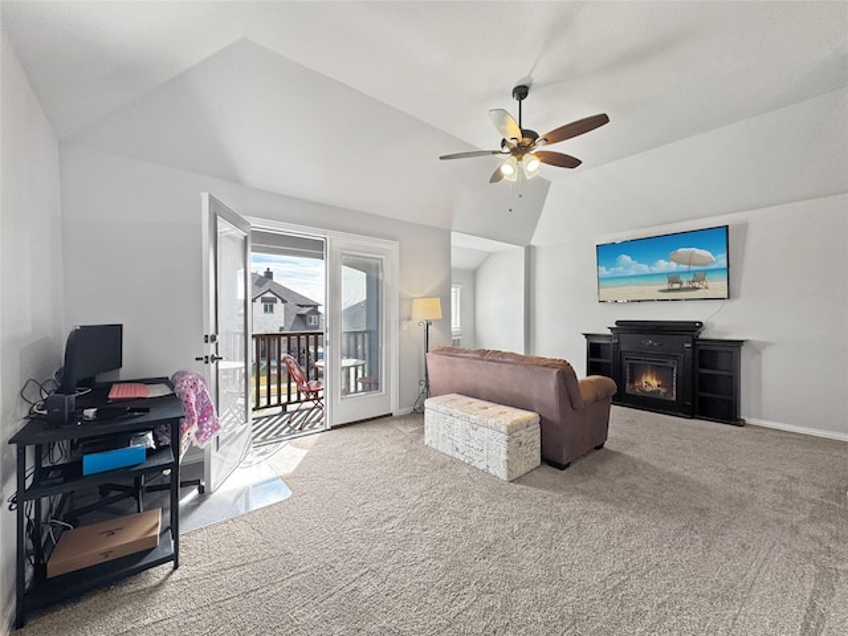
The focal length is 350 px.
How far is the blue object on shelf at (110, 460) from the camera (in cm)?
169.6
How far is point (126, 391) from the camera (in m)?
2.015
